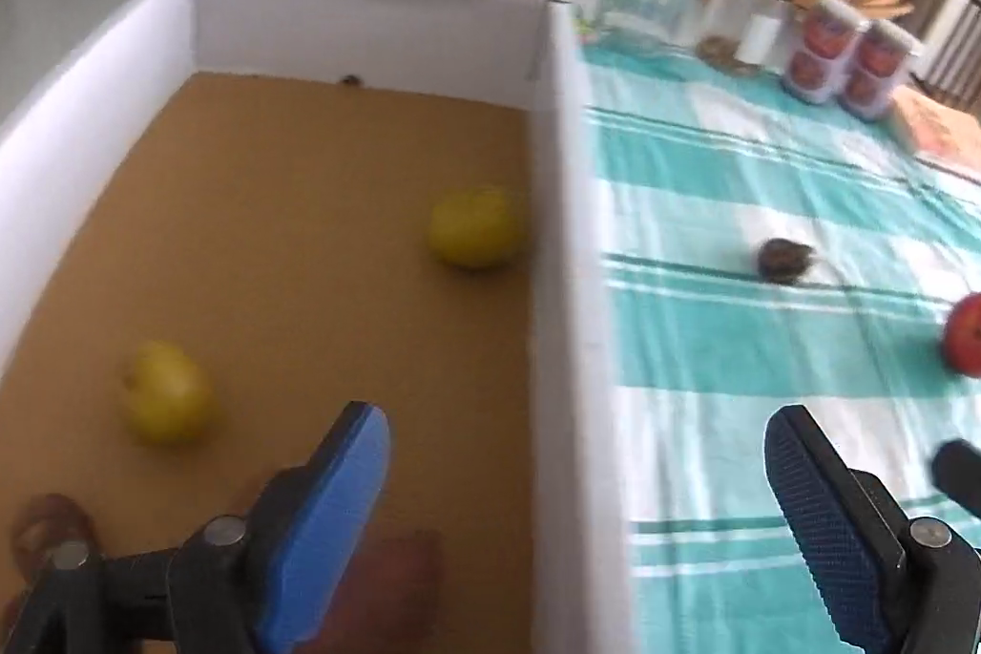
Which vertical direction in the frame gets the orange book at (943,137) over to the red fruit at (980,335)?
down
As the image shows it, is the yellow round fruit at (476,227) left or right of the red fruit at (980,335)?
left
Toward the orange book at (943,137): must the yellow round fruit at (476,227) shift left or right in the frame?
right
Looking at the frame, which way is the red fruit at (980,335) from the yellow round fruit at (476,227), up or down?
down
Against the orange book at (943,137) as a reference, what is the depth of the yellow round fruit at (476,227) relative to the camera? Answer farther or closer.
closer
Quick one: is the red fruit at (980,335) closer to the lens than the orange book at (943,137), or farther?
closer
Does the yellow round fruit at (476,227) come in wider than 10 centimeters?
No.
